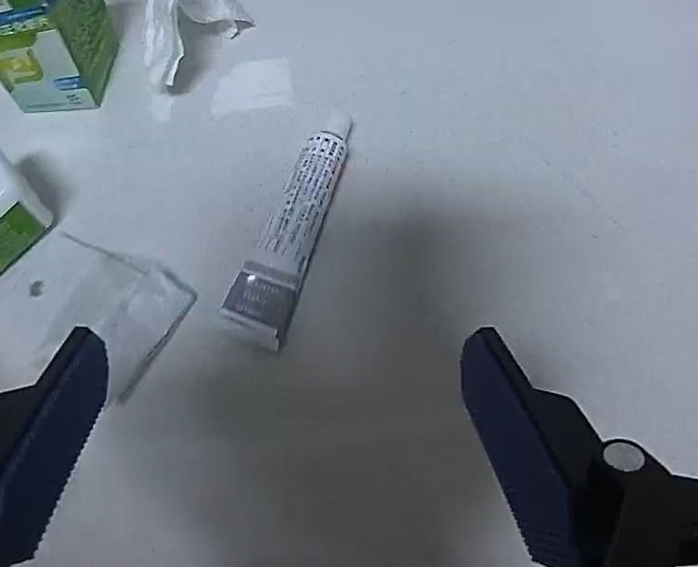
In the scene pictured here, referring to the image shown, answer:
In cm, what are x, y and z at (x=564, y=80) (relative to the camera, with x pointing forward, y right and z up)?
(27.8, 11.7, 10.3)

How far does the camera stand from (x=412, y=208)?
0.25 m

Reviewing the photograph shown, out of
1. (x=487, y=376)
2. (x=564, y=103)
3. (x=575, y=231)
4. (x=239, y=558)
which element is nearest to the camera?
(x=487, y=376)

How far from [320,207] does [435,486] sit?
123 millimetres

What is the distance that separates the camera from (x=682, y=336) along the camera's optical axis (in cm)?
22.7

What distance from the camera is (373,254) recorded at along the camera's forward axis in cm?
23.9

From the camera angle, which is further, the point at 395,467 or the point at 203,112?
the point at 203,112

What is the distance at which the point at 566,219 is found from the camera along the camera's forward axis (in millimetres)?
247

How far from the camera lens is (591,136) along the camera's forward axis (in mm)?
265

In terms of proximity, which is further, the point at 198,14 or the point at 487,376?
the point at 198,14

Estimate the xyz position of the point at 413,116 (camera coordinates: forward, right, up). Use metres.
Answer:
(0.266, 0.031, 0.079)

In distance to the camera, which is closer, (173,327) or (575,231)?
(173,327)

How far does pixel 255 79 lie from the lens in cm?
27.3

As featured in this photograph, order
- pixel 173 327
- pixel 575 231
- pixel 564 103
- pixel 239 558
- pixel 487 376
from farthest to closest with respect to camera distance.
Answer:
pixel 564 103 → pixel 575 231 → pixel 173 327 → pixel 239 558 → pixel 487 376

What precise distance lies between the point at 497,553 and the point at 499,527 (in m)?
0.01

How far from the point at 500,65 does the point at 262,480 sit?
229 millimetres

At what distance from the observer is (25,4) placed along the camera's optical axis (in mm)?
193

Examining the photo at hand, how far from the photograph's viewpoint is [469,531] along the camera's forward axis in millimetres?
199

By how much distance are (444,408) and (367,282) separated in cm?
6.0

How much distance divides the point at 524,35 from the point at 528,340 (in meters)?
0.17

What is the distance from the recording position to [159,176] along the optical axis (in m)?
0.25

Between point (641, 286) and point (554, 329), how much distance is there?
49 mm

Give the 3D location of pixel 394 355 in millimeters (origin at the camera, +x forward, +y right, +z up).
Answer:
(223, 18, -28)
